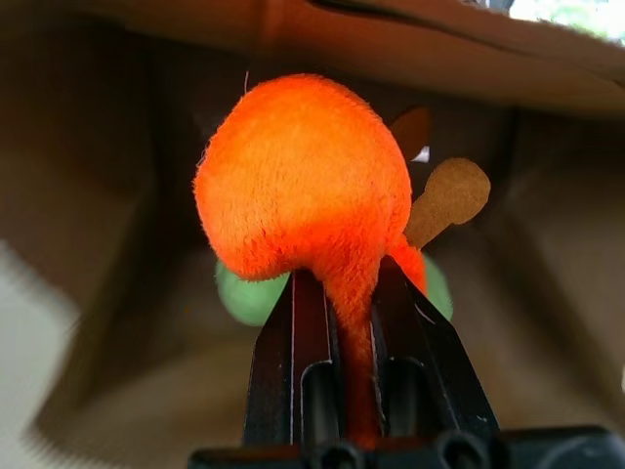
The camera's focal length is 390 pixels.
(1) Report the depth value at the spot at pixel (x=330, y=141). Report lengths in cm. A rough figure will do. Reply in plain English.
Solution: The spot at pixel (x=330, y=141) lies at roughly 8 centimetres from the camera.
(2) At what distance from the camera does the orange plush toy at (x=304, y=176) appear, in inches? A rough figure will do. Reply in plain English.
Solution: Along the camera's viewing axis, the orange plush toy at (x=304, y=176) is 3 inches out.
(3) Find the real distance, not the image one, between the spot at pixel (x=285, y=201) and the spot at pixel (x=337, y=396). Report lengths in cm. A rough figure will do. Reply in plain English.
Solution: The segment joining the spot at pixel (x=285, y=201) and the spot at pixel (x=337, y=396) has a length of 4 centimetres.
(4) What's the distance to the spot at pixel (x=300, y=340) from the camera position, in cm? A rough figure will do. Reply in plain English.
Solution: The z-distance from the camera to the spot at pixel (x=300, y=340) is 7 centimetres.
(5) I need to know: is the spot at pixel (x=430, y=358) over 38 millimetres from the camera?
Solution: Yep
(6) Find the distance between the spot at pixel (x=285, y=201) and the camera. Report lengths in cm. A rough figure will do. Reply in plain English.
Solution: The camera is separated from the spot at pixel (x=285, y=201) by 7 centimetres.
